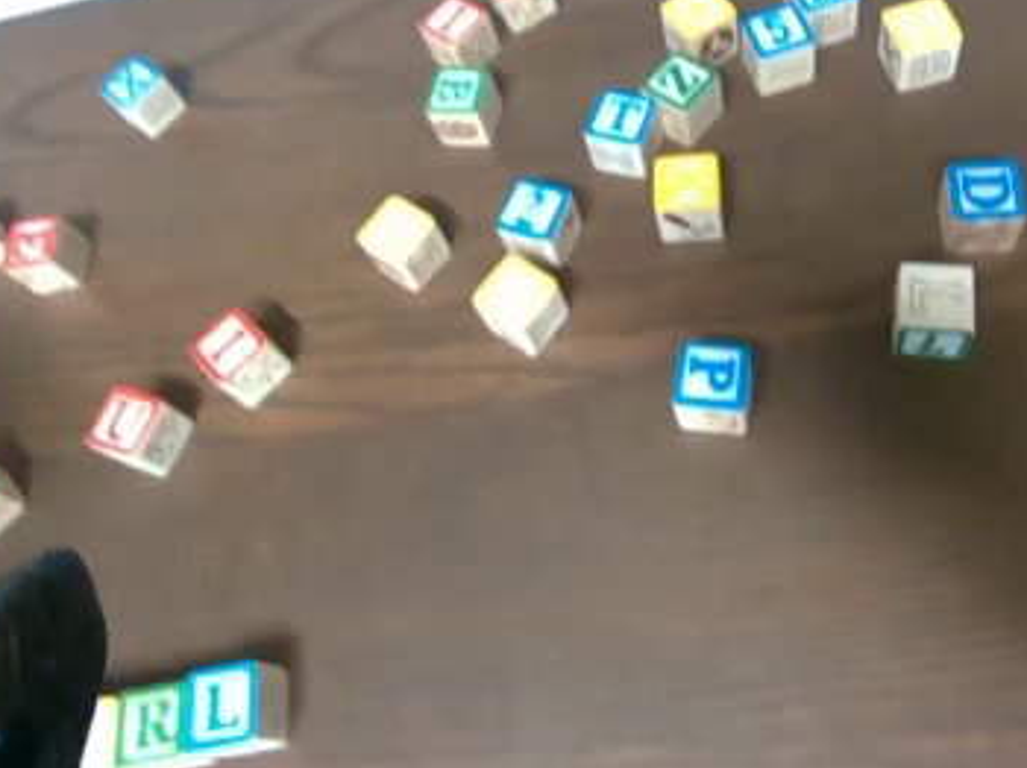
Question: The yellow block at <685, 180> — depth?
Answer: Roughly 44.7 centimeters.

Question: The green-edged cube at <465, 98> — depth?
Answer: Roughly 50.1 centimeters.

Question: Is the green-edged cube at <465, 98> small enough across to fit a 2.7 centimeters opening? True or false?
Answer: false

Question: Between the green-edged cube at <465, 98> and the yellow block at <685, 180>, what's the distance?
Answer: Looks like 13.0 centimeters.

